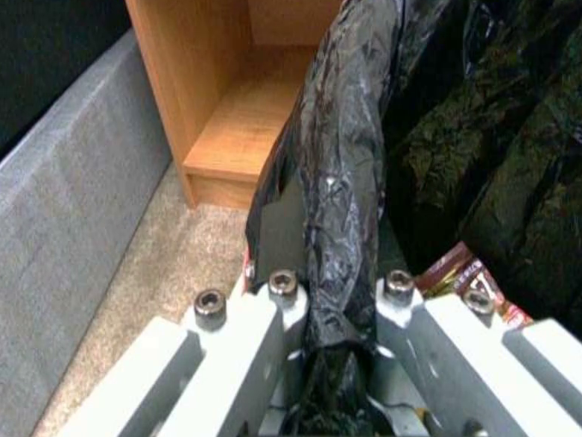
less depth (the spot at pixel [548, 63] vs the spot at pixel [46, 120]) = The spot at pixel [548, 63]
less depth (the spot at pixel [212, 124] vs the spot at pixel [466, 109]) = The spot at pixel [466, 109]
less depth (the spot at pixel [207, 254] vs the spot at pixel [319, 4]) = The spot at pixel [207, 254]
measured distance the spot at pixel [212, 124] to the spot at pixel [548, 63] = 51.0 cm
